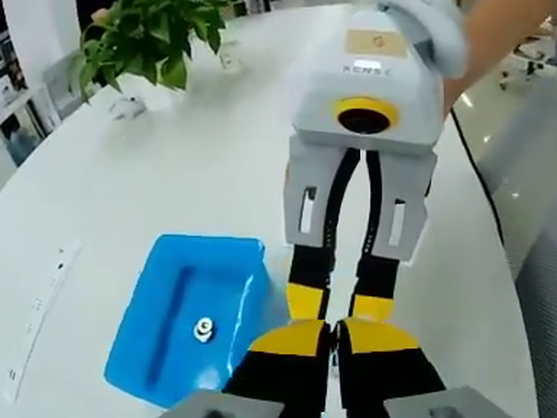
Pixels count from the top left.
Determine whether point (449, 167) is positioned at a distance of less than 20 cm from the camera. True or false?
false
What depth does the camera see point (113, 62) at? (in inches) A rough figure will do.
I'd say 20 in.
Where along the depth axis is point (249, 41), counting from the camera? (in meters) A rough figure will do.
Roughly 1.03 m from the viewpoint.
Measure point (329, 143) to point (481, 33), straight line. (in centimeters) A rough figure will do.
About 17 cm, straight-line.
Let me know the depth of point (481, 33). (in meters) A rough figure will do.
Estimated at 0.18 m.
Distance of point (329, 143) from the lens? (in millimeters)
I'd say 170 mm.
